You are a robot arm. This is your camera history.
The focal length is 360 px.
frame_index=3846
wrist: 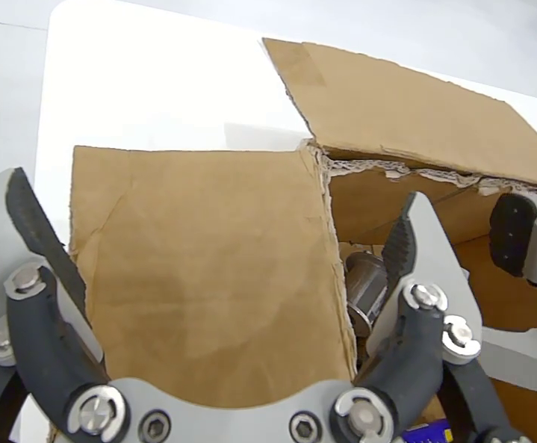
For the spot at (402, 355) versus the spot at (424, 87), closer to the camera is the spot at (402, 355).
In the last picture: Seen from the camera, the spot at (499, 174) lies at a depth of 10.6 in.
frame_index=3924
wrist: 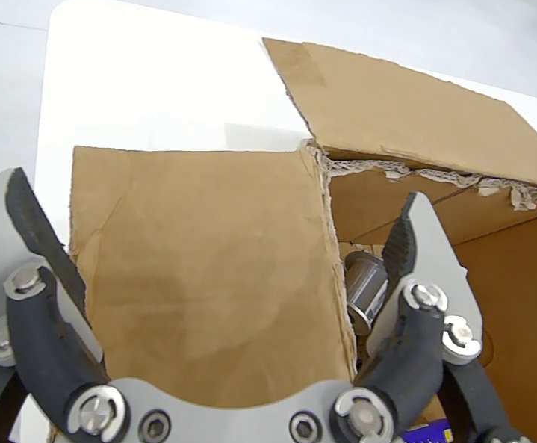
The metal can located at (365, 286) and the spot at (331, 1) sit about 73.9 in from each other.
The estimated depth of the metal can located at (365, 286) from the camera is 12.7 in.
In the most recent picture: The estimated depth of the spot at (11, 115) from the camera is 35.0 in.
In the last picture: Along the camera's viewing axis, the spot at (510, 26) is 104.3 in out.
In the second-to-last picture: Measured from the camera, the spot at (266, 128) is 15.5 in away.
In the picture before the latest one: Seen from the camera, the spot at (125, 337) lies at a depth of 5.1 in.
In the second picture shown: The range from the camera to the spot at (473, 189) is 11.0 in.
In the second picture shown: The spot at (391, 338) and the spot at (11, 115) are 44.8 in apart.
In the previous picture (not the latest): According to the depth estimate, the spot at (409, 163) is 9.1 in from the camera.
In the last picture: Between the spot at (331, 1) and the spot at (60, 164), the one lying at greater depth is the spot at (331, 1).
